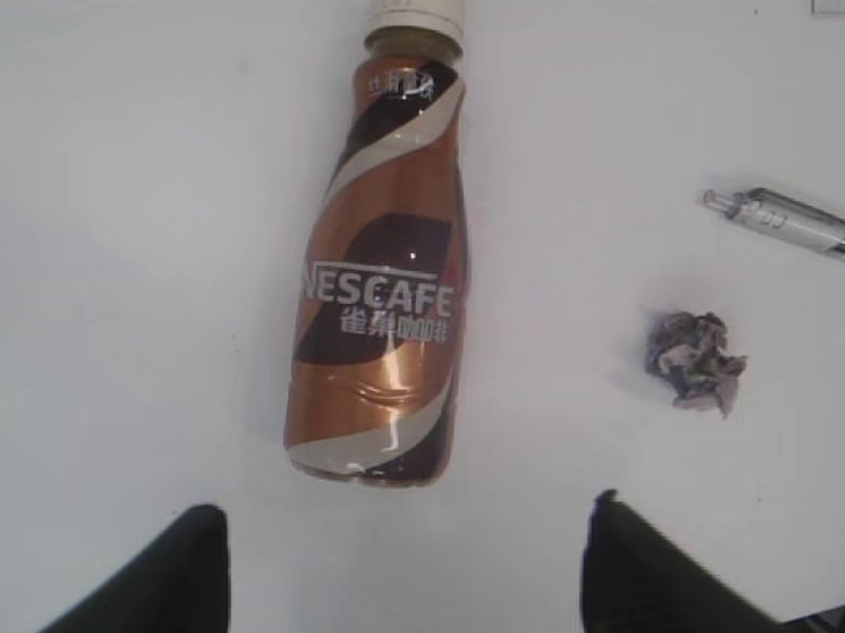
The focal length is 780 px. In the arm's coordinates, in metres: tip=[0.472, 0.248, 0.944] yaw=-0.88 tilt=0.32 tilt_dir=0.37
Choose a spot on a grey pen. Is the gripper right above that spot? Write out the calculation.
Grey pen: at (761, 209)
Going straight down, the gripper lands at: (359, 431)
Error right in the picture ≈ 0.158 m
Error up in the picture ≈ 0.077 m
Picture right, in the arm's axes = (cos(yaw), sin(yaw)) = (cos(-0.88), sin(-0.88)) = (0.637, -0.771)
Picture up, in the arm's axes = (-sin(yaw), cos(yaw)) = (0.771, 0.637)
Move = error right * picture right + error up * picture up = 0.158 * (0.637, -0.771) + 0.077 * (0.771, 0.637) = (0.160, -0.073) m
New position = tip + move = (0.472, 0.248) + (0.160, -0.073) = (0.632, 0.175) m
Length of the move = sqrt(0.160^2 + (-0.073)^2) = 0.176 m
Lined up (within 0.02 m)? 0.176 >= 0.02, so no
